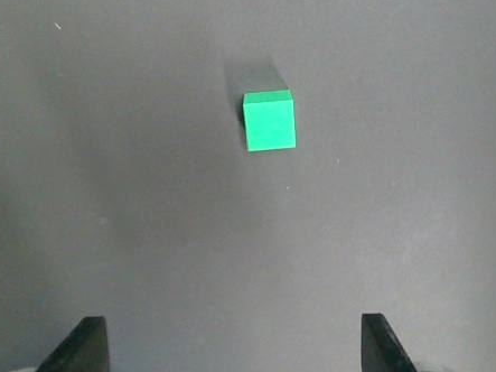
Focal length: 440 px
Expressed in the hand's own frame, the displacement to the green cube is 1.3 centimetres to the right, 9.8 centimetres up and 14.8 centimetres forward.
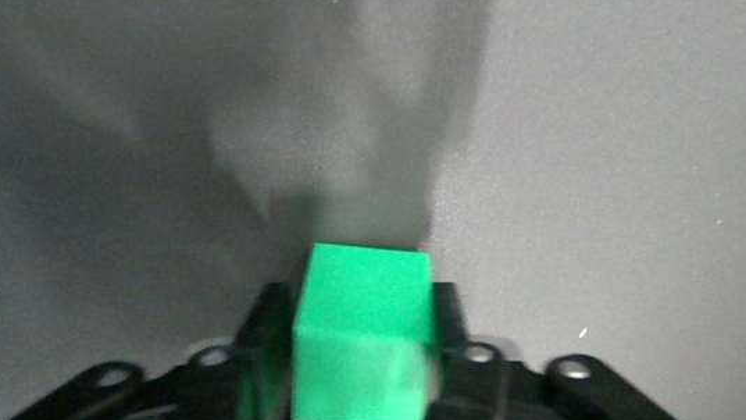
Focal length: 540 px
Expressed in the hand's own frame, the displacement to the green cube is 0.3 centimetres to the right, 1.8 centimetres up and 2.9 centimetres back.
